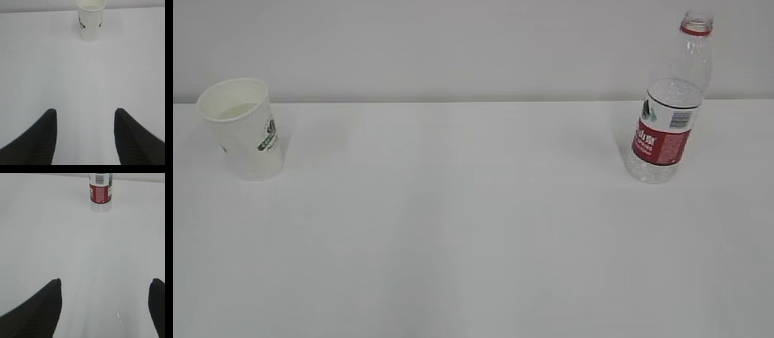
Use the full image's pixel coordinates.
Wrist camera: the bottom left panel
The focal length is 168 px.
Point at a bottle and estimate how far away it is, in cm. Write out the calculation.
Pixel: (100, 192)
Opposite edges: (89, 193), (111, 193)
Size in pixels = 111 - 89 = 22 px
Real size ≈ 6.0 cm
Depth = focal length * real size / size in pixels = 168 * 6.0 / 22 = 45.8 cm
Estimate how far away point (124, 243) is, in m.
0.435
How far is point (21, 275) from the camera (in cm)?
37.3
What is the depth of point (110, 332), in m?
0.306
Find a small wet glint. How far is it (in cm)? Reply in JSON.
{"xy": [118, 316], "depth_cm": 32.4}
